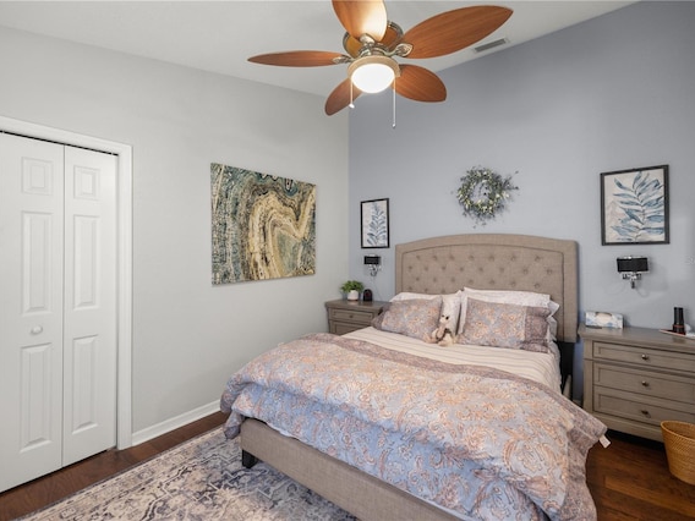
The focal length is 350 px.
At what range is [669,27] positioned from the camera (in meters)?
2.67

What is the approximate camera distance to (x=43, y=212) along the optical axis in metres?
2.15

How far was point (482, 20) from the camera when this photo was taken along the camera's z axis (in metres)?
1.73

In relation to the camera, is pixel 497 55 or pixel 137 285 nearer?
pixel 137 285

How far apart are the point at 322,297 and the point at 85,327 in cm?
232

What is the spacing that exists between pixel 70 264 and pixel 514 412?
269 centimetres

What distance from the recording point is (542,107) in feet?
10.4

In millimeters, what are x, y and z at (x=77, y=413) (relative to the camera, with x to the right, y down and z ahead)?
(-1816, 1031, 2324)

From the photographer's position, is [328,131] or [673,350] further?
[328,131]

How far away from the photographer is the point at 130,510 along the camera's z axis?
186 cm

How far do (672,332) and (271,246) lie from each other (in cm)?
326

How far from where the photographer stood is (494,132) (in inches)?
135

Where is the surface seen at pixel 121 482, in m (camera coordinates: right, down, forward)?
(-1.37, 1.34, 2.10)

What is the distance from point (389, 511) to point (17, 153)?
9.23 ft

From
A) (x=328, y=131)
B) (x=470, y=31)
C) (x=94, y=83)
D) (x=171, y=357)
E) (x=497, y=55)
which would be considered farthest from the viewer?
(x=328, y=131)

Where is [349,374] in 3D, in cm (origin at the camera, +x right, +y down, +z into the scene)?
(1, 58, 179)

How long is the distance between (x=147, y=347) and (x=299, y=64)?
226 centimetres

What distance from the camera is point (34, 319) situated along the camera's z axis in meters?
2.13

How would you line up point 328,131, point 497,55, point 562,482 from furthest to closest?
point 328,131 → point 497,55 → point 562,482

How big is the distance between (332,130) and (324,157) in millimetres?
362

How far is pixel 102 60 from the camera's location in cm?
238

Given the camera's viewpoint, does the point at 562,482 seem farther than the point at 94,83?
No

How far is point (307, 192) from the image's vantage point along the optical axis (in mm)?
3891
